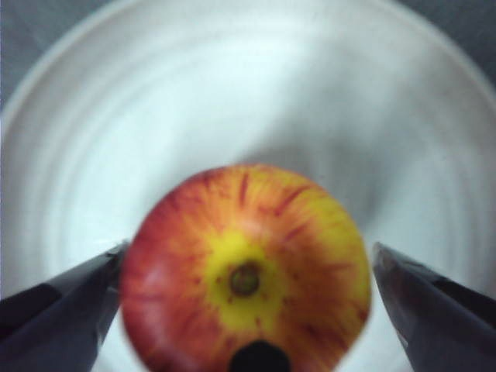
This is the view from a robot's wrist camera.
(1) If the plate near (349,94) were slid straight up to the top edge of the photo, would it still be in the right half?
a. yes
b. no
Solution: a
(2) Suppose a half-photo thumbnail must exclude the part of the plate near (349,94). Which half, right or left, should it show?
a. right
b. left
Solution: b
